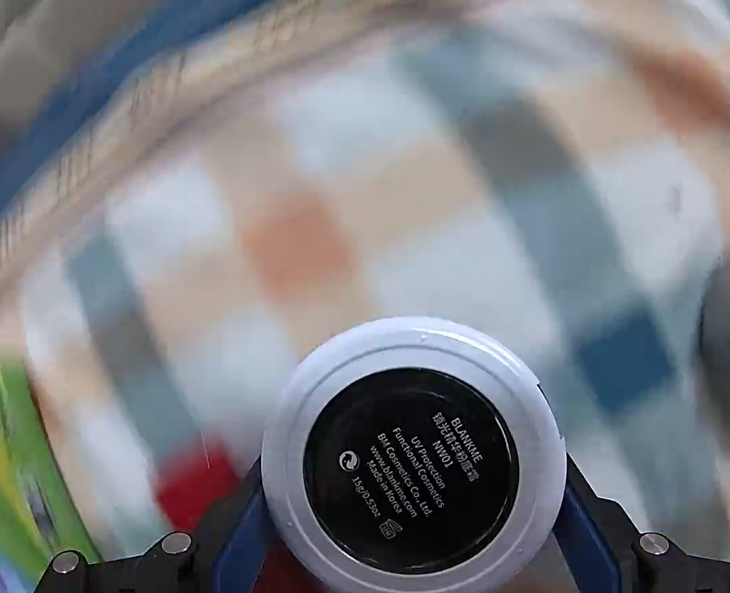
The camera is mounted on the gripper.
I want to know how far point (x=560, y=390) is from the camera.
~101 millimetres.

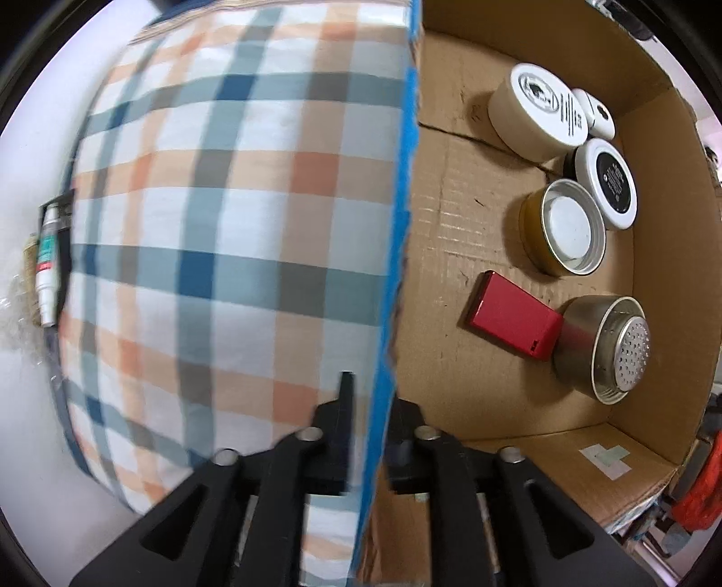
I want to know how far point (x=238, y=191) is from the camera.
~153 millimetres.

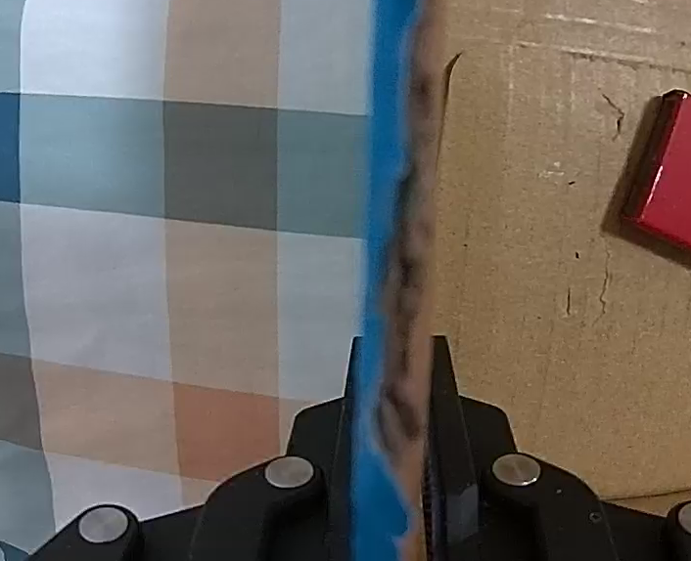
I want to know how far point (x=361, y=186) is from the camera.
~142 millimetres.

